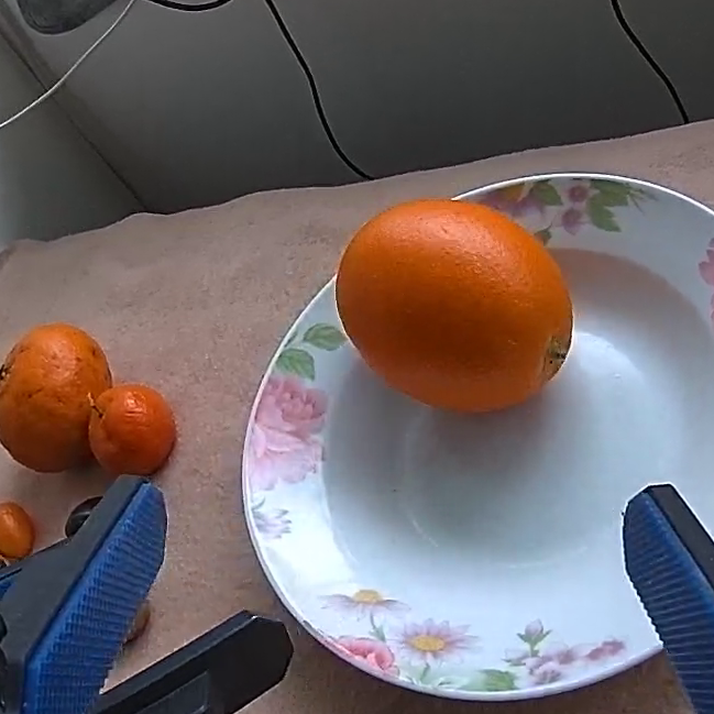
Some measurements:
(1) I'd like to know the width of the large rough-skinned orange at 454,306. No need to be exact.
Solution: ~3 in
